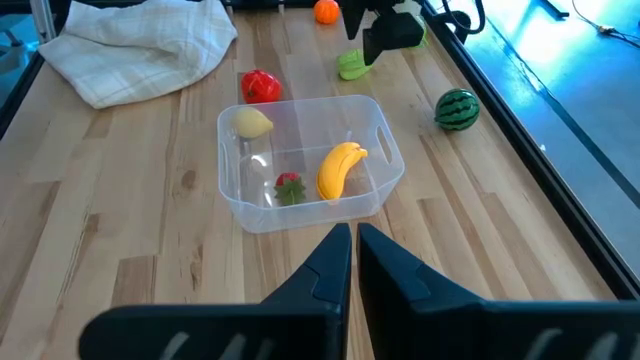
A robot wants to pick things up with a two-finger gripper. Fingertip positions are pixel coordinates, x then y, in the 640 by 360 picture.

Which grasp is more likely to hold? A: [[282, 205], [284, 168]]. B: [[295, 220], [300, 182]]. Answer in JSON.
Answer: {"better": "A", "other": "finger_hits_object"}

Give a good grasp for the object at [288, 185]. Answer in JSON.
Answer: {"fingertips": [[287, 206], [290, 167]]}

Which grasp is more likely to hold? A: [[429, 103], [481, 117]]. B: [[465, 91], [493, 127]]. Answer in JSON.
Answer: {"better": "A", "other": "misses"}

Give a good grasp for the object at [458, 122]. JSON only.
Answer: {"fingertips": [[431, 101], [480, 124]]}

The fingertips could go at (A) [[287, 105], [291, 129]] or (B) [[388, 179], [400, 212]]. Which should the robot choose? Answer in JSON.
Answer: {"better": "A", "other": "slips"}

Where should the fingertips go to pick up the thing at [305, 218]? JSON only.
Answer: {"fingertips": [[296, 200], [303, 235]]}

